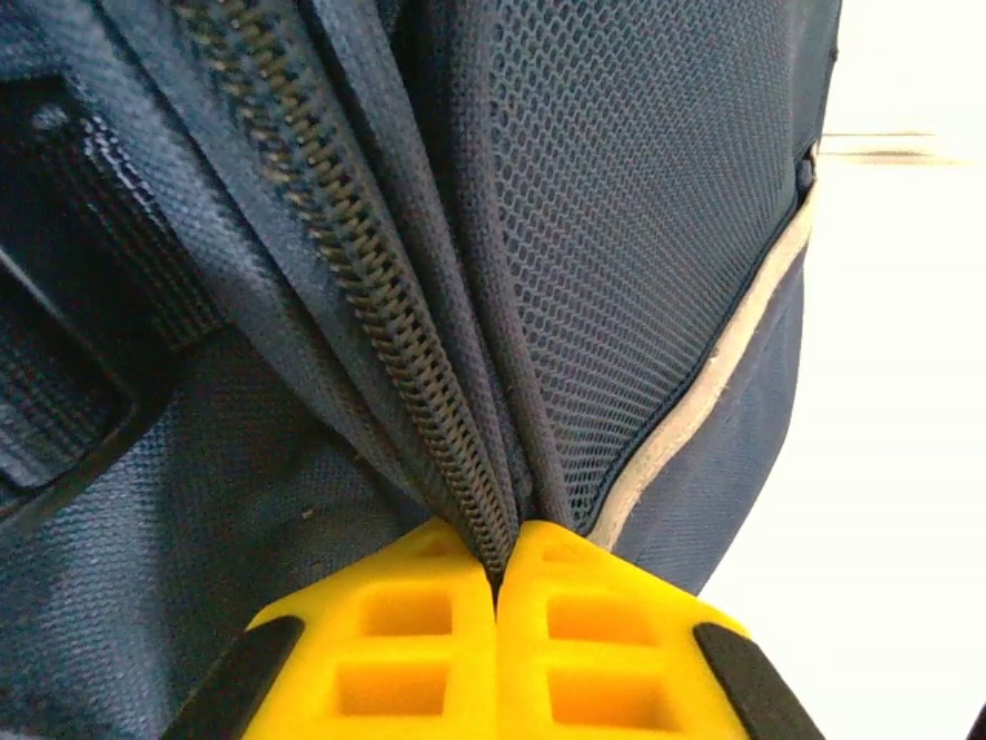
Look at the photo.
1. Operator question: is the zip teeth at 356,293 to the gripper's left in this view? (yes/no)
yes
